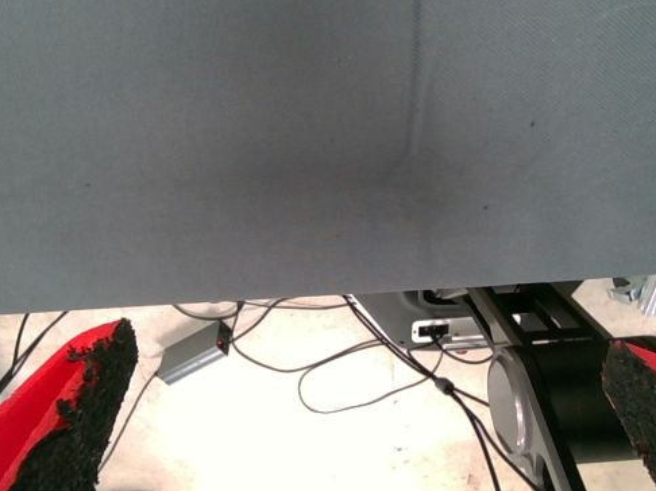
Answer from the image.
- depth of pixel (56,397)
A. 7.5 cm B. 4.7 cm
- A
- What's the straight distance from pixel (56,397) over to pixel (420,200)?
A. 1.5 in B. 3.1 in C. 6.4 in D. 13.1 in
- C
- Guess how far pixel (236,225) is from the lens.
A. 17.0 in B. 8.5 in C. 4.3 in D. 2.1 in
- B
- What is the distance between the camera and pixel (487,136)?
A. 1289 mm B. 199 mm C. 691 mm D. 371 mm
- B
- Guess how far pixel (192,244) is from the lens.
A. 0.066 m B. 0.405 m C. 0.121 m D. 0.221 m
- D
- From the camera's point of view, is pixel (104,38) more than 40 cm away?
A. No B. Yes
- A
